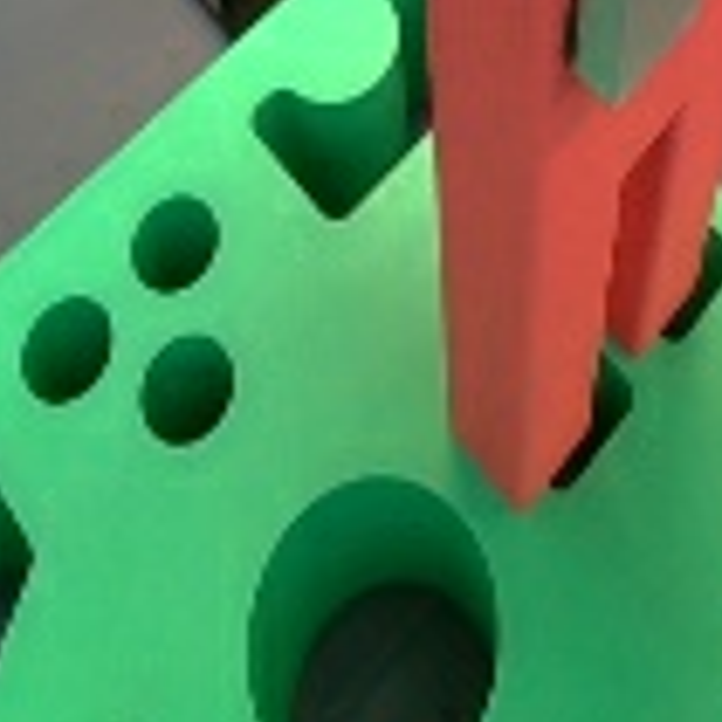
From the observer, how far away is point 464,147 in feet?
0.526

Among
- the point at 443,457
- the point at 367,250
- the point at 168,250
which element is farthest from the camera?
the point at 168,250

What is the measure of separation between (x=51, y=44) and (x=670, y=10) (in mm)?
281

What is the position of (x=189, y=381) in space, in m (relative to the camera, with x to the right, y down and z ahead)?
(-0.042, 0.003, 0.273)

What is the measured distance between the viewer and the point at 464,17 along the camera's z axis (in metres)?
0.142

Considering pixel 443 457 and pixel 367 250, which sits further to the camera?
pixel 367 250

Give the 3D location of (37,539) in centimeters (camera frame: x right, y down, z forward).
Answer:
(-7.0, 2.8, 25.0)

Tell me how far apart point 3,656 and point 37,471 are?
0.103 ft

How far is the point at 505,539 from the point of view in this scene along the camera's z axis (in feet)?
0.774

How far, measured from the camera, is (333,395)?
0.254 m

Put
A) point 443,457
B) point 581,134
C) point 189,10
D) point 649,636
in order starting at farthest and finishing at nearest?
point 189,10 > point 443,457 > point 649,636 > point 581,134

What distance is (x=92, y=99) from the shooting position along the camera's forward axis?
35.7 centimetres

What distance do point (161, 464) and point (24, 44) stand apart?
0.547 feet

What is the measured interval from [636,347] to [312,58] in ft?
0.360

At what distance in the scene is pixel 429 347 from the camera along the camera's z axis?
0.255 m

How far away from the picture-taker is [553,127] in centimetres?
14.5

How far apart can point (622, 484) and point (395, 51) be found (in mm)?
109

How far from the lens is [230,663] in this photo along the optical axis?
23.4 centimetres

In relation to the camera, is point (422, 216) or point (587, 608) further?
point (422, 216)

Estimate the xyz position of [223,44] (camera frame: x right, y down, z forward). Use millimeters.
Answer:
(-46, -79, 359)

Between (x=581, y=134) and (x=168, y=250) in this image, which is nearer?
(x=581, y=134)

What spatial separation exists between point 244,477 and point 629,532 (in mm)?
85

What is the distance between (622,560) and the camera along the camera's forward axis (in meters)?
0.231
